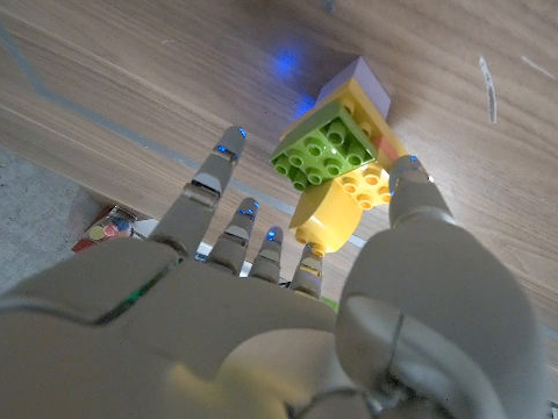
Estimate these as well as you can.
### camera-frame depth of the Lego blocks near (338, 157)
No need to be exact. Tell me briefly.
Roughly 13 centimeters from the viewpoint.

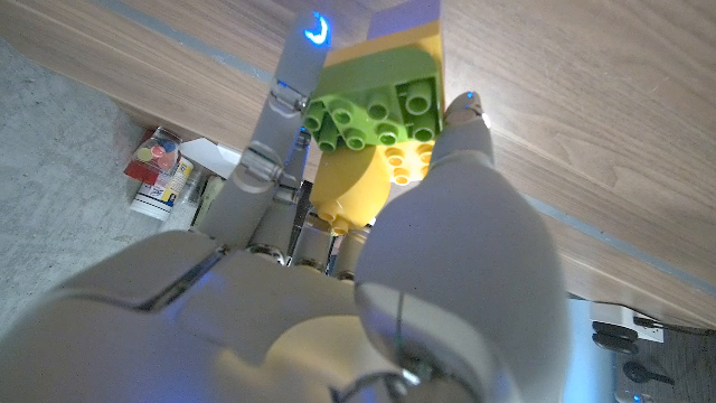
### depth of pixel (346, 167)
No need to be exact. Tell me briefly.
Roughly 14 centimeters from the viewpoint.

